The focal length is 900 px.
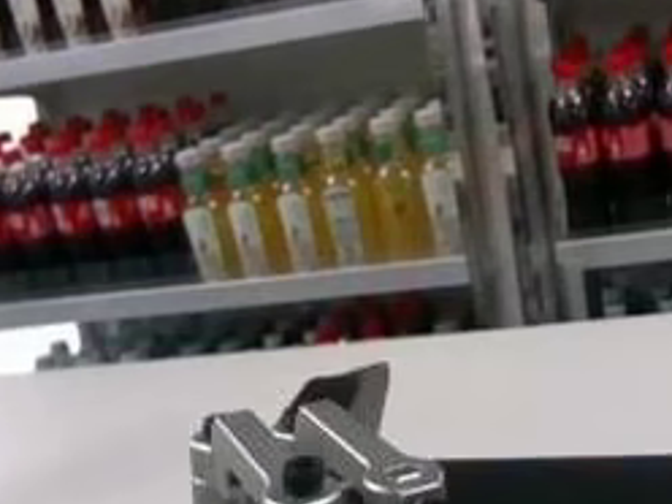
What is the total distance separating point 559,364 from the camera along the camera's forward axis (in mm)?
632

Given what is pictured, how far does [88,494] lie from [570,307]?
713 millimetres

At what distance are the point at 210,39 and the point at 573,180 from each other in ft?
1.733

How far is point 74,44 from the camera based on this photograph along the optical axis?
140.1 centimetres

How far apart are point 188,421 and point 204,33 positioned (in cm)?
70.3

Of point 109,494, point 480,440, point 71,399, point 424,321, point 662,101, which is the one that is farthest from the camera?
point 424,321

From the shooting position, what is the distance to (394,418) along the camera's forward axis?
0.622 meters

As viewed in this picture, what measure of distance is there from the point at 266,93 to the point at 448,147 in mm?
596

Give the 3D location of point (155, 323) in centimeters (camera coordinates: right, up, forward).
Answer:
(-29.4, -11.9, 166.1)

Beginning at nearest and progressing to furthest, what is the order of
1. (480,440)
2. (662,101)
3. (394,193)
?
(480,440)
(662,101)
(394,193)

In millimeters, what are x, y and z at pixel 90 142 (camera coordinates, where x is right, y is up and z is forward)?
(-368, 174, 1507)

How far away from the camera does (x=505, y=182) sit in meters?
1.092

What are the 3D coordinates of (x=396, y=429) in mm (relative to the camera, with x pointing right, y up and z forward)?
(42, -116, 608)

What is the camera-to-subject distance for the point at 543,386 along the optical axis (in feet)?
2.005

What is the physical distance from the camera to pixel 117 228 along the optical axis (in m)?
1.418

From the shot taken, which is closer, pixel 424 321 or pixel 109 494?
pixel 109 494

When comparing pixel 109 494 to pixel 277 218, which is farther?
pixel 277 218

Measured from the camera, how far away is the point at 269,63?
5.231ft

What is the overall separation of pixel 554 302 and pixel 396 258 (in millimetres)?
231

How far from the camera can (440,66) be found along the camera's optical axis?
1.067m

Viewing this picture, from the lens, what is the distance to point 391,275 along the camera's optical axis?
4.076ft

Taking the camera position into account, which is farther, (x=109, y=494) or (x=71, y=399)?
(x=71, y=399)

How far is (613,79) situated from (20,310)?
95.5 cm
